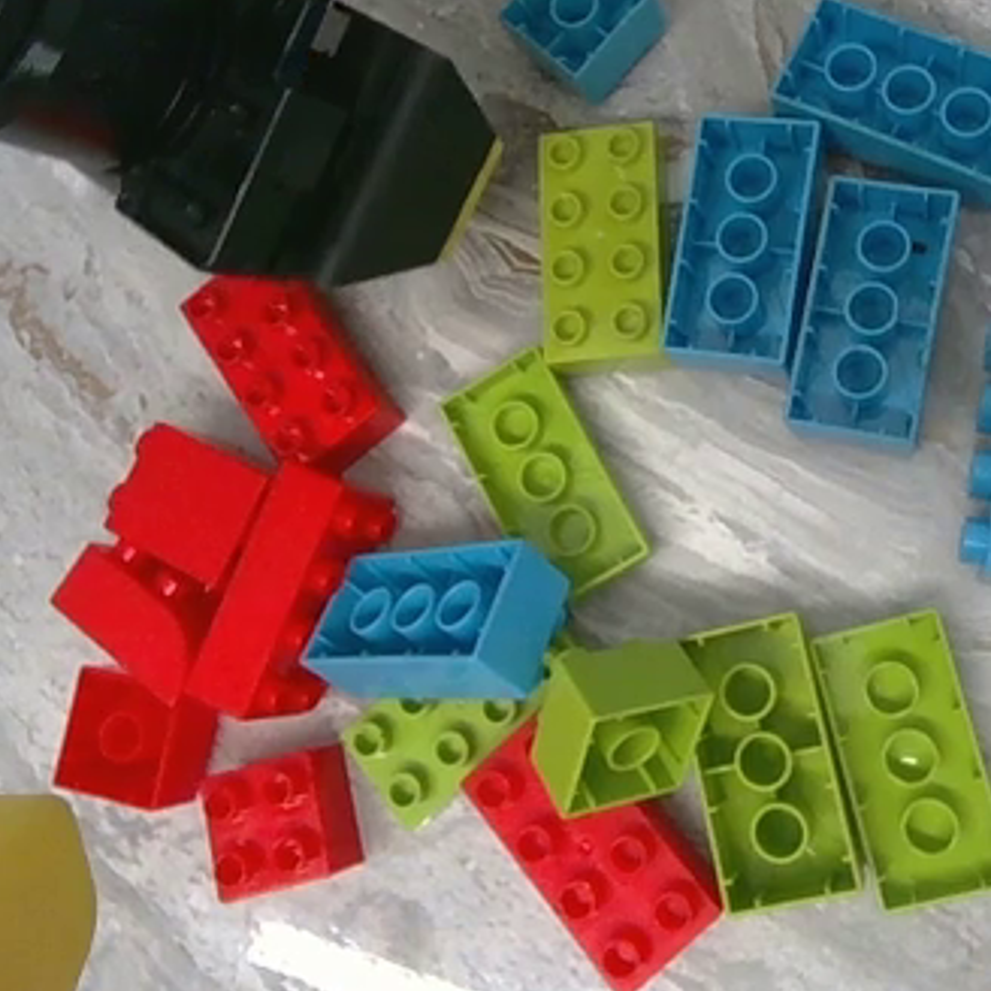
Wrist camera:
[request] Edge to edge, how wide is the lime brick located at (904, 735)? In mm, please.
[reply] Probably around 31 millimetres.
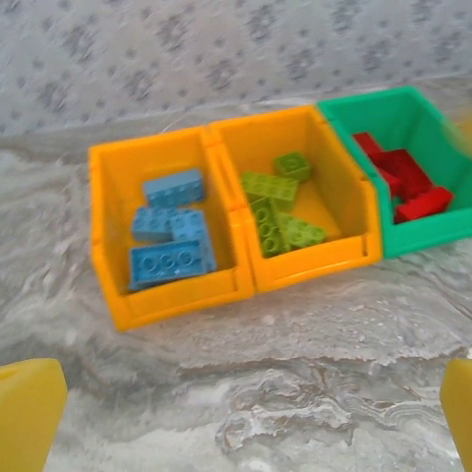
[request] Edge to edge, how wide is the orange bin located at (336, 201)? In mm, please.
[reply] Probably around 122 millimetres.
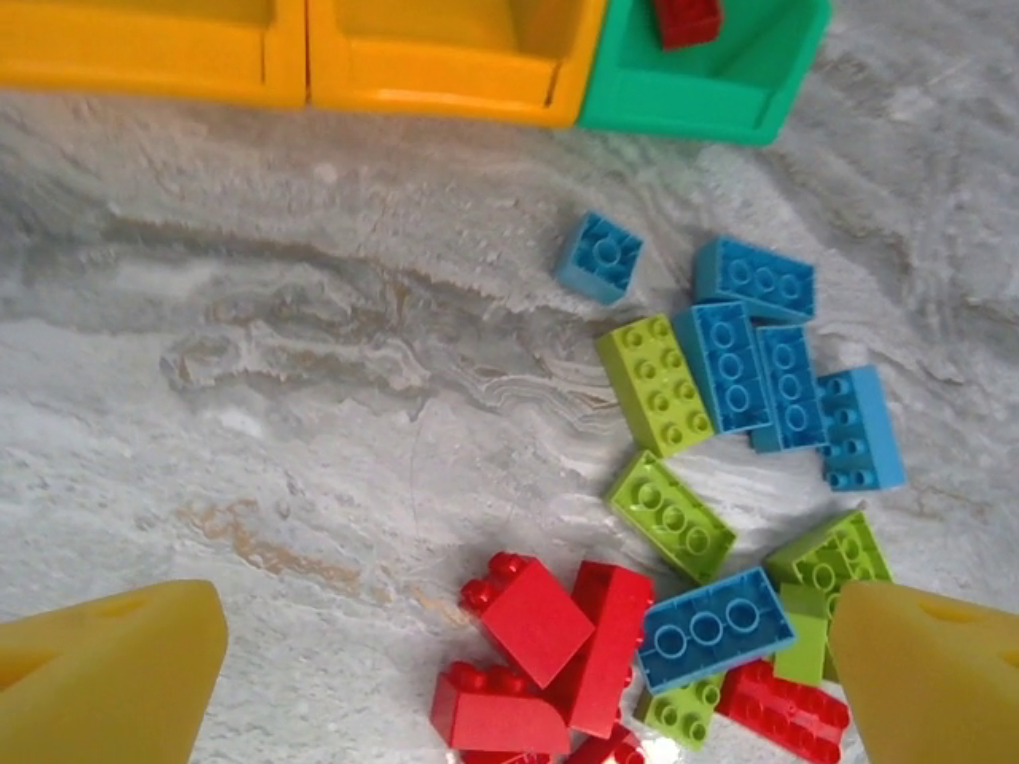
[request] Edge to edge, how wide is the small blue lego located at (596, 266)? In mm, please.
[reply] Probably around 35 millimetres.
